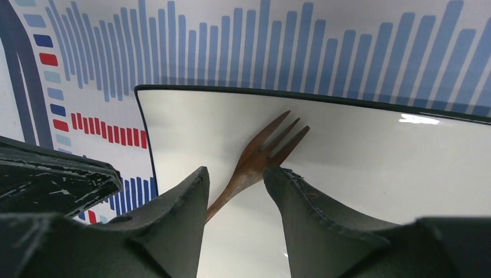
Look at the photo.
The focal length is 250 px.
Tell me the sideways offset of the fork at column 256, row 159 relative to the end effector. (Unit: centimetres) Reply in plain English.

Approximately 1.1 cm to the right.

